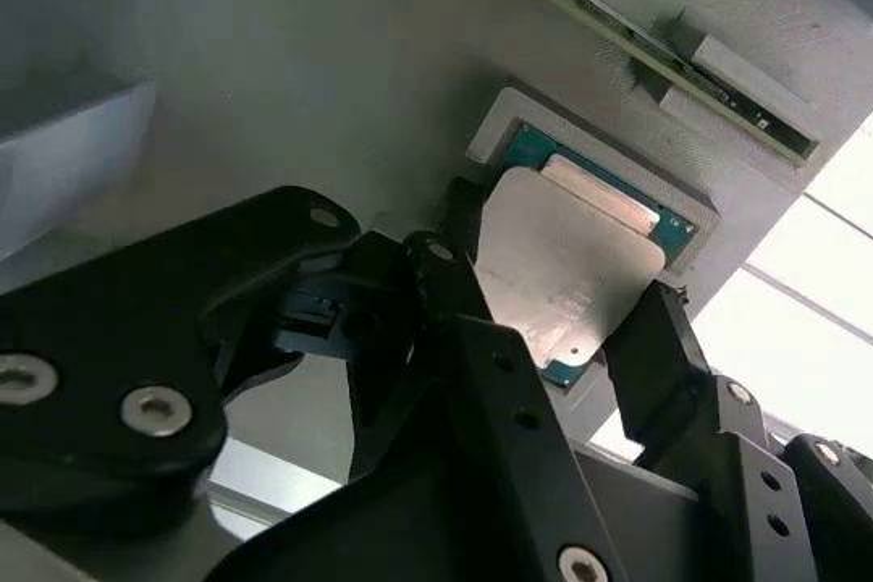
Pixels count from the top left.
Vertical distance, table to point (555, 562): 10.8 cm
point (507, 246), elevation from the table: 2.2 cm
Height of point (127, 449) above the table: 10.4 cm
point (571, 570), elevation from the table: 10.7 cm
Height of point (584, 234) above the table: 2.2 cm
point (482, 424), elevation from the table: 9.0 cm
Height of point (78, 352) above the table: 9.4 cm
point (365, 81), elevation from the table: 0.0 cm
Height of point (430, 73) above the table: 0.0 cm
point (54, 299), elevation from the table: 8.8 cm
